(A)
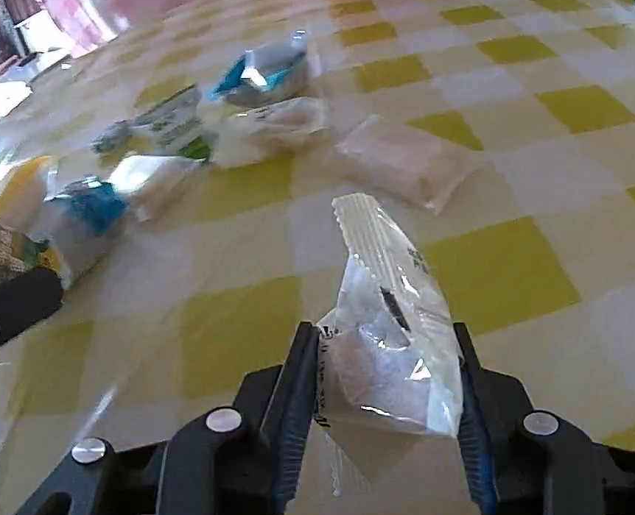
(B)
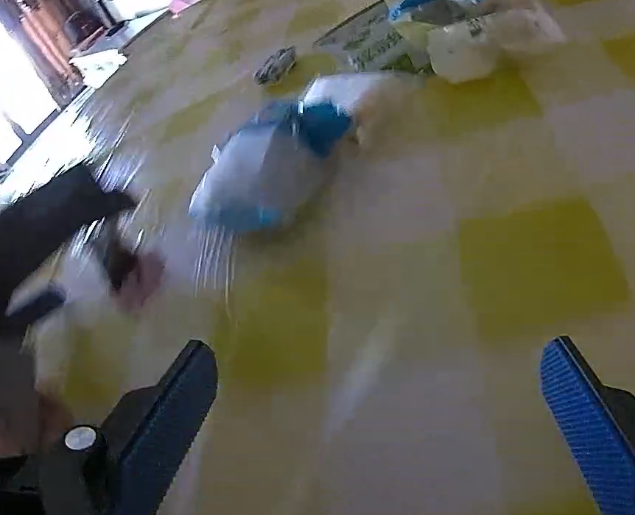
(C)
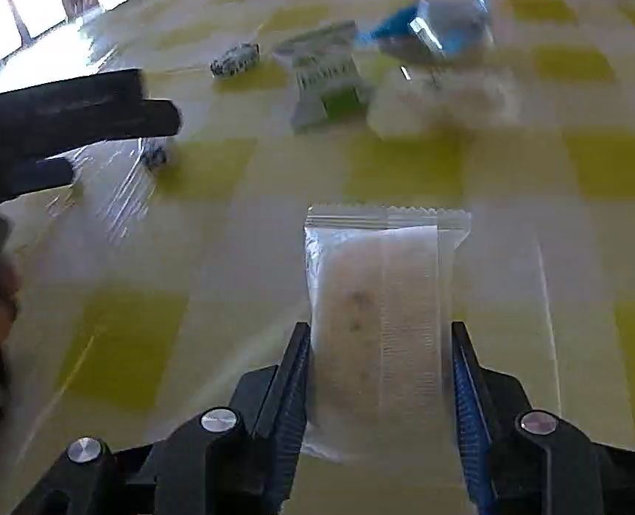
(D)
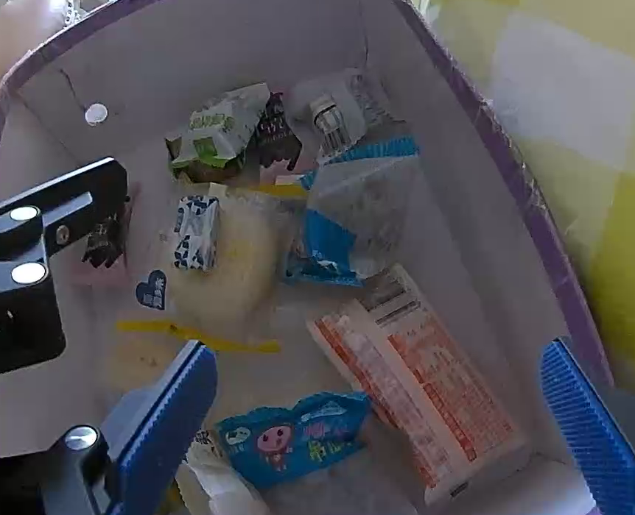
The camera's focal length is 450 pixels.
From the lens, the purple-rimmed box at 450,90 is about 17.6cm away.
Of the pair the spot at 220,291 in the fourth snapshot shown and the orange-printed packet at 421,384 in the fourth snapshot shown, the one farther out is the spot at 220,291 in the fourth snapshot shown.
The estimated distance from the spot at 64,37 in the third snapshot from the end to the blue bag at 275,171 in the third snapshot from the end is 537.2cm.
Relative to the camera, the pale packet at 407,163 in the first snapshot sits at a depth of 22.7cm.
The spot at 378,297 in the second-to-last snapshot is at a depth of 11.2cm.
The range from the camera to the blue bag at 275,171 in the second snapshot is 20.3cm.
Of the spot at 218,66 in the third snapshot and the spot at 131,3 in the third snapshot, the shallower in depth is the spot at 218,66 in the third snapshot.
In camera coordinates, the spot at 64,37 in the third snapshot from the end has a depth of 407.0cm.
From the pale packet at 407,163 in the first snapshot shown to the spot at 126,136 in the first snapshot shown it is 27.0cm.
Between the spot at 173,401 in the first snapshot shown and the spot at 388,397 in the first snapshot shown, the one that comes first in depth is the spot at 388,397 in the first snapshot shown.
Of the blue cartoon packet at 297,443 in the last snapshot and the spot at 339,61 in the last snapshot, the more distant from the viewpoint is the spot at 339,61 in the last snapshot.
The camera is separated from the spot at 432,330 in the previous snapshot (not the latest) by 10.9cm.
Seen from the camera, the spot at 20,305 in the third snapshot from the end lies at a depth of 23.9cm.
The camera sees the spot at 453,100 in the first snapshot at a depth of 28.6cm.
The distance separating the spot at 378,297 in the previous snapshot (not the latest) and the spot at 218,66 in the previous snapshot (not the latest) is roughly 26.4cm.
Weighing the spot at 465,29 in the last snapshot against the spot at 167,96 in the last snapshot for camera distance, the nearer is the spot at 465,29 in the last snapshot.
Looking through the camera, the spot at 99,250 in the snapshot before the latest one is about 22.3cm away.
